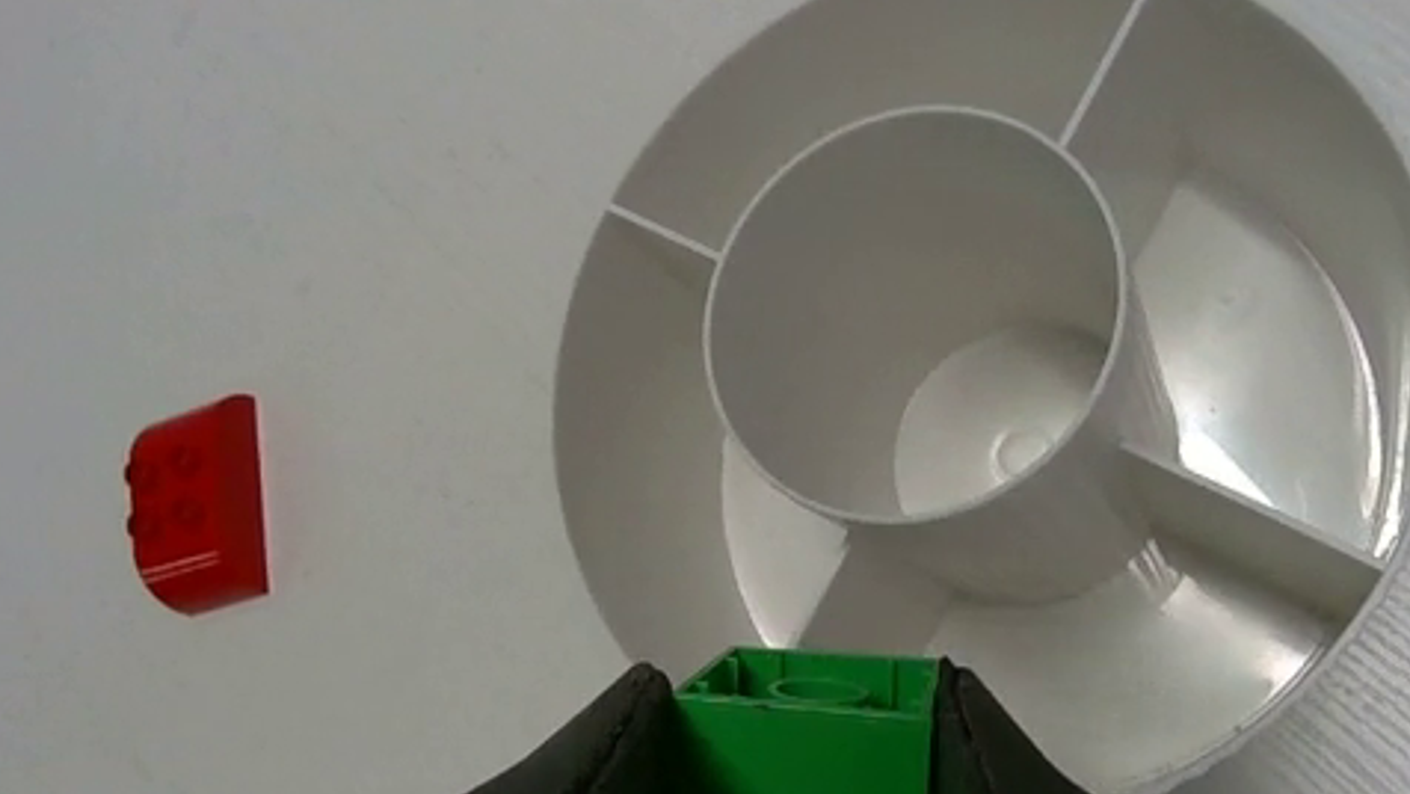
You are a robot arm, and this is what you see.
If the arm picks up the red lego near 196,540 and sets it down on the bright green studded plastic brick near 804,742, is its sideways motion in the image leftward?
No.
In a mirrored copy of this image, which would be further left, the bright green studded plastic brick near 804,742 or the red lego near 196,540?
The bright green studded plastic brick.
Reading the image from its top edge downward, does the bright green studded plastic brick near 804,742 come after the red lego near 196,540?
Yes.
